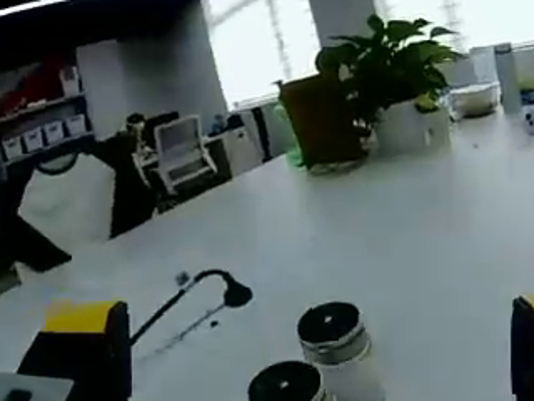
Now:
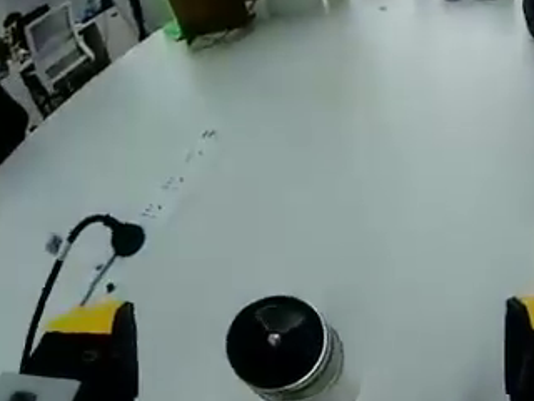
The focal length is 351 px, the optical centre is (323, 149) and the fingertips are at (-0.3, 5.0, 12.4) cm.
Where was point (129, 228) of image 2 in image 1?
[240, 287]
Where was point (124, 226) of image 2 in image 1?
[237, 285]
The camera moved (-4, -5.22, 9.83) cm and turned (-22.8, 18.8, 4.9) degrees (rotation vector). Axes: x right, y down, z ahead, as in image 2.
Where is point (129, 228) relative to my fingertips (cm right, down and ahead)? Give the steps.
Match in image 1: (240, 287)
Lens distortion: large, but it mostly cancels out here
With the camera's turn undone = (240, 287) rotated by (22.8, -18.8, -4.9) degrees = (122, 160)
Disparity in y = 160 - 228 = -68 px
Pixels from centre = 160 - 149 = 11 px
Depth = (focal length × move down - pixels from centre × move ahead) / disparity = (351 × (-5.22) - 11 × 9.83) / (-68) = (-1832.22 - 108.13) / (-68) = -1940.35 / (-68) = 28.5 cm
Right of the camera ≈ -18.0 cm
Down from the camera ≈ 7.3 cm
From the fingertips = (right, down, depth) - fingertips = (-18.0, 7.3, 28.5) - (-0.3, 5.0, 12.4) = (-17.7, 2.3, 16.1) cm
Between the fingers? no
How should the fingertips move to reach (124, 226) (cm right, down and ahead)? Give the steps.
Match in image 1: (237, 285)
Lens distortion: large, but it mostly cancels out here
With the camera's turn undone = (237, 285) rotated by (22.8, -18.8, -4.9) degrees = (118, 158)
Disparity in y = 158 - 226 = -68 px
Pixels from centre = 158 - 149 = 9 px
Depth = (focal length × move down - pixels from centre × move ahead) / disparity = (351 × (-5.22) - 9 × 9.83) / (-68) = (-1832.22 - 88.47) / (-68) = -1920.69 / (-68) = 28.2 cm
Right of the camera ≈ -18.4 cm
Down from the camera ≈ 7.1 cm
From the fingertips = (right, down, depth) - fingertips = (-18.4, 7.1, 28.2) - (-0.3, 5.0, 12.4) = (-18.1, 2.1, 15.8) cm
Between the fingers? no
